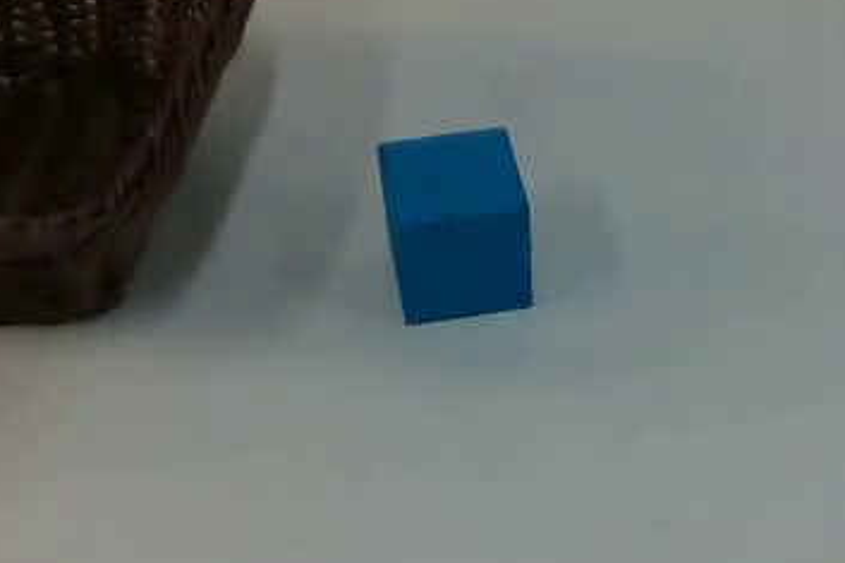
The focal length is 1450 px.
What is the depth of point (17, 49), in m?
0.62
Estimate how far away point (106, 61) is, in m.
0.62
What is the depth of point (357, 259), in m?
0.57
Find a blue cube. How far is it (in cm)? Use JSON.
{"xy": [456, 204], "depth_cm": 51.5}
